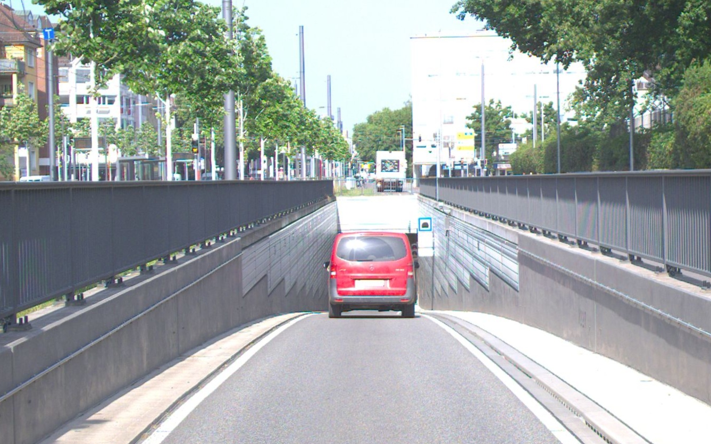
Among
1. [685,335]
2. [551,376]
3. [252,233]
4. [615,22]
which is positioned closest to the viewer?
[685,335]

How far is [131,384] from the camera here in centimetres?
1580

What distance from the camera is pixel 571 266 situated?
1005 inches

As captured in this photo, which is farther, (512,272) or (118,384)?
(512,272)

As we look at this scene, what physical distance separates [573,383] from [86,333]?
5.12m

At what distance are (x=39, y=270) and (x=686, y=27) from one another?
167 ft

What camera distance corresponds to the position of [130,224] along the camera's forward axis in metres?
17.7

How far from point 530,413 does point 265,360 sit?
22.7 feet

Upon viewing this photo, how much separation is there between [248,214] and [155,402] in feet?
59.8

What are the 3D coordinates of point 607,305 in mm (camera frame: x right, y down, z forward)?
(2977, 984, 21490)

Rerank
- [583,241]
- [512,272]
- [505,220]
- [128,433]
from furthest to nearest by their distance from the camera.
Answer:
[505,220], [512,272], [583,241], [128,433]

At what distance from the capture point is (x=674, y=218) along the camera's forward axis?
17875 millimetres

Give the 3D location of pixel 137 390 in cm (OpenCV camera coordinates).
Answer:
(-189, 145, 1584)

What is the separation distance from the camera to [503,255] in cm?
4048

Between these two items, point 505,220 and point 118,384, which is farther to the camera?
point 505,220

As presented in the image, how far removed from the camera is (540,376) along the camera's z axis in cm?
1820

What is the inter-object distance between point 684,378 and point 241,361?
612 cm

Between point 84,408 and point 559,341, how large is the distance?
11.2m

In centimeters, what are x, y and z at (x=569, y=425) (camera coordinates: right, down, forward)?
(158, 149, 1339)

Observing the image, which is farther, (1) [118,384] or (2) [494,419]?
(1) [118,384]

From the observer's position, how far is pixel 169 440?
41.1 feet

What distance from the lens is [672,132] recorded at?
207 feet

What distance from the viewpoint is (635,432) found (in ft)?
41.4
